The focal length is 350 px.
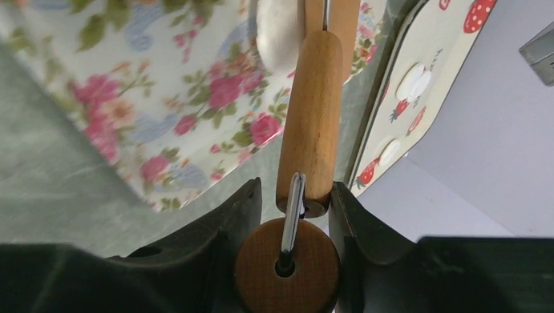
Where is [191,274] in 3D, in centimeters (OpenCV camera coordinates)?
(-1.6, 2.2, 6.7)

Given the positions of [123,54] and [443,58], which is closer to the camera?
[123,54]

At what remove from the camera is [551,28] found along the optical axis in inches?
5.60

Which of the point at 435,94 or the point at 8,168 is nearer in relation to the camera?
the point at 8,168

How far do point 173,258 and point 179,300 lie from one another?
12 mm

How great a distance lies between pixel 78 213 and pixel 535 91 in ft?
2.04

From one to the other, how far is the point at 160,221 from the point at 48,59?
0.15 meters

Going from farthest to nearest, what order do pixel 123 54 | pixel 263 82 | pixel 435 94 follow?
1. pixel 435 94
2. pixel 263 82
3. pixel 123 54

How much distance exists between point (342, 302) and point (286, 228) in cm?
2.5

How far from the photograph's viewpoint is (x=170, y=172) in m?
0.23

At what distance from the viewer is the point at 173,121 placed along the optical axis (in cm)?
20.0

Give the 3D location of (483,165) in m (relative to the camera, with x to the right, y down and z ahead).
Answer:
(0.408, 0.018, 0.653)

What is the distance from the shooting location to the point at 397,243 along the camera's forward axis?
0.08 metres

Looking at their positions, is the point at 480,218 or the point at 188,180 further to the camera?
the point at 480,218

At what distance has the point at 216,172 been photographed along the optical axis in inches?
9.67

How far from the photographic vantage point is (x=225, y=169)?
0.25m

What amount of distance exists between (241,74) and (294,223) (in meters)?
0.14

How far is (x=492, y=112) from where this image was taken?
584 millimetres

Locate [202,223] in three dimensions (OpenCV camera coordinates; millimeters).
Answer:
(-20, 19, 99)

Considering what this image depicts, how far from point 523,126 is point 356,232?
62.0cm

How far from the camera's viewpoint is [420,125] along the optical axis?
2.068 feet

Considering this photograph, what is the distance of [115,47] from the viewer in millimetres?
150

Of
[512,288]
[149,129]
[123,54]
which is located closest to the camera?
[512,288]
